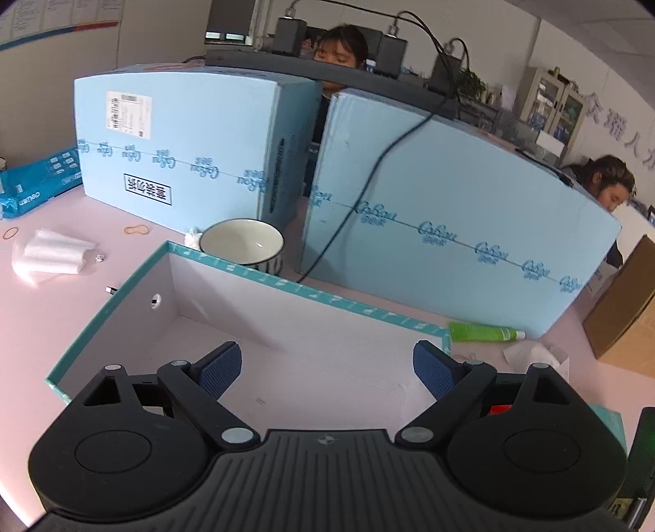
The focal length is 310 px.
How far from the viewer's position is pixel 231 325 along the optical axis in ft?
1.148

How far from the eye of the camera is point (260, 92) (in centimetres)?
30.8

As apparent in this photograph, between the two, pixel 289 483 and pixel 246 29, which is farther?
pixel 246 29

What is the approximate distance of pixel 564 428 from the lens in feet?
0.163

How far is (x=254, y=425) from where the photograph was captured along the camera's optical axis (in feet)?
0.925

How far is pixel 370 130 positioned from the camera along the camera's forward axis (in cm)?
31.8

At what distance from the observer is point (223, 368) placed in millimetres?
117

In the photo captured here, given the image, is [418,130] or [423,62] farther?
[423,62]

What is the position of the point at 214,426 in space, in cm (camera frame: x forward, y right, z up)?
(6.2, -2.6, -3.6)

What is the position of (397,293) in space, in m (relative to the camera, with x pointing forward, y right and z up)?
(0.455, 0.108, -0.028)

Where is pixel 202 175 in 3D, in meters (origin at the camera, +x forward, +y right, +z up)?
(0.405, -0.180, 0.145)

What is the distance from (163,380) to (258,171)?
34.0 cm

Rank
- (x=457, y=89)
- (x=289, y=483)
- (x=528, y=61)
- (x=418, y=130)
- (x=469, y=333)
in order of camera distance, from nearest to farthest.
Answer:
(x=289, y=483) → (x=418, y=130) → (x=457, y=89) → (x=469, y=333) → (x=528, y=61)

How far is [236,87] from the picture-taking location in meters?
0.311

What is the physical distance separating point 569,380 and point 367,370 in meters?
0.411

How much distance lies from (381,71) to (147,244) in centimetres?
45.3

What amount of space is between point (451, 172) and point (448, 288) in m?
0.177

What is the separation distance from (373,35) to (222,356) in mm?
3753

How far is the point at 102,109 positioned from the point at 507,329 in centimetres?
80.4

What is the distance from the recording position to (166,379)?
0.264 feet

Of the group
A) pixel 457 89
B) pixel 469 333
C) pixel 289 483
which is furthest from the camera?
pixel 469 333

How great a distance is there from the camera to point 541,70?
220.5 cm

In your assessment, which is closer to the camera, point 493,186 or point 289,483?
point 289,483
